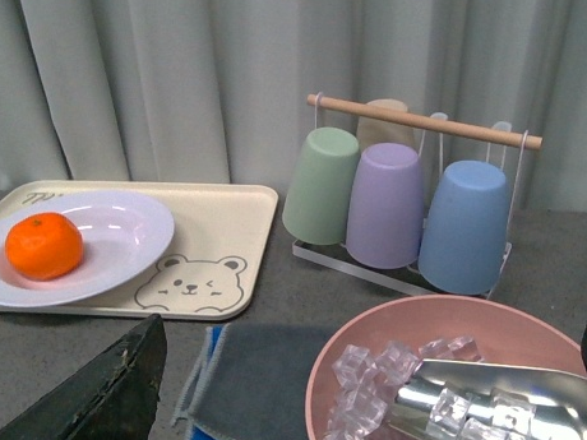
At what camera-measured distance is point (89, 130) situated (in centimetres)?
70.4

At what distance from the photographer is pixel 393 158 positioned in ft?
1.50

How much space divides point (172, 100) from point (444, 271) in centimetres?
41.2

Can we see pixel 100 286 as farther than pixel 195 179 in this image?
No

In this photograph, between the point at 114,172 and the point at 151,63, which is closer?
the point at 151,63

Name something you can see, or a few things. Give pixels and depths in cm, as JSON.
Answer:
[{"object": "pink ice bowl", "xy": [500, 332], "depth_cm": 37.7}]

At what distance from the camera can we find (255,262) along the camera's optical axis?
59.4 centimetres

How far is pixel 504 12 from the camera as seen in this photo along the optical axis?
586 mm

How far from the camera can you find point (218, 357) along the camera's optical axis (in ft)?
1.49

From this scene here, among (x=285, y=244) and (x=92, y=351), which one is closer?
(x=92, y=351)

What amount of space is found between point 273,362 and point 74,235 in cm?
28.7

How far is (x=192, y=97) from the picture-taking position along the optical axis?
662 mm

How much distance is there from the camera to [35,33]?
24.39 inches

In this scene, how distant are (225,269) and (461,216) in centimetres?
28.3

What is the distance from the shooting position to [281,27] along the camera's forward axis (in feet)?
1.96

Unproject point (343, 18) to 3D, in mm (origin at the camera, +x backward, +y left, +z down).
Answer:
(-601, -61, -242)

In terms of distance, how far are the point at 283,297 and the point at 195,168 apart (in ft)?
0.91

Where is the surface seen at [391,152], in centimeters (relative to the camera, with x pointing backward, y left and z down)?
(-46.7, -9.1, -6.3)
